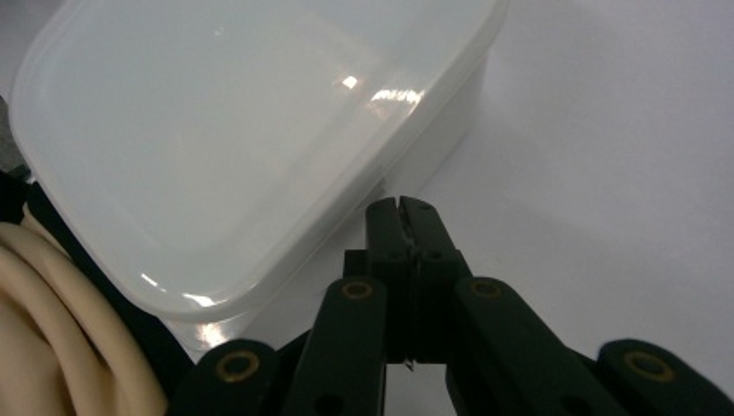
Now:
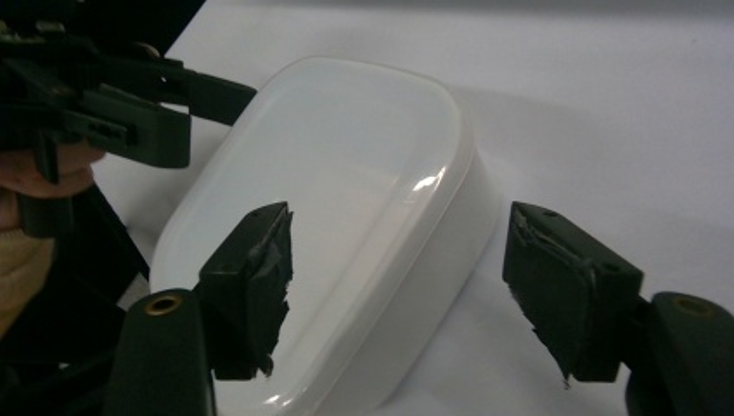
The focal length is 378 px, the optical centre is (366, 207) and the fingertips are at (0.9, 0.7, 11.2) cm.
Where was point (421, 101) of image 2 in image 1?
out of view
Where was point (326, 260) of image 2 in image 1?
[276, 139]
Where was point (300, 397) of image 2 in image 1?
[244, 295]
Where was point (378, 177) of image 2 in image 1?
[357, 50]
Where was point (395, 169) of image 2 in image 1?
[383, 44]
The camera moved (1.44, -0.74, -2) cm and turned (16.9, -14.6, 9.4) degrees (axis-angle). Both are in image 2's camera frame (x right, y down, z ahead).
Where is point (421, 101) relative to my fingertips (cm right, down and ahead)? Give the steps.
Match in image 1: out of view, so can't triangulate
Estimated depth ≈ 11.8 cm
Right of the camera = (x - centre x) * depth / focal length = (421 - 366) * 11.8 / 378 = 1.7 cm
Down from the camera = (y - centre y) * depth / focal length = (101 - 207) * 11.8 / 378 = -3.3 cm
From the fingertips = (right, down, depth) - fingertips = (1.7, -3.3, 11.8) - (0.9, 0.7, 11.2) = (0.8, -4.0, 0.6) cm
Between the fingers? no
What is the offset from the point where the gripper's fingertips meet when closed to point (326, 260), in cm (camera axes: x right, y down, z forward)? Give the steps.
Match in image 1: (276, 139)
Lens distortion: small
Without the rotation = (276, 139) rotated by (-16.9, 14.6, -9.4) degrees = (374, 259)
Disparity in x = 374 - 326 = 48 px
Pixels from centre = 374 - 366 = 8 px
Depth = (focal length * move right - pixels from centre * move ahead) / disparity = (378 * 1.44 - 8 * (-2)) / 48 = (544.32 - (-16)) / 48 = 560.32 / 48 = 11.7 cm
Right of the camera = (x - centre x) * depth / focal length = (326 - 366) * 11.7 / 378 = -1.2 cm
Down from the camera = (y - centre y) * depth / focal length = (260 - 207) * 11.7 / 378 = 1.6 cm
From the fingertips = (right, down, depth) - fingertips = (-1.2, 1.6, 11.7) - (0.9, 0.7, 11.2) = (-2.1, 0.9, 0.5) cm
Between the fingers? maybe
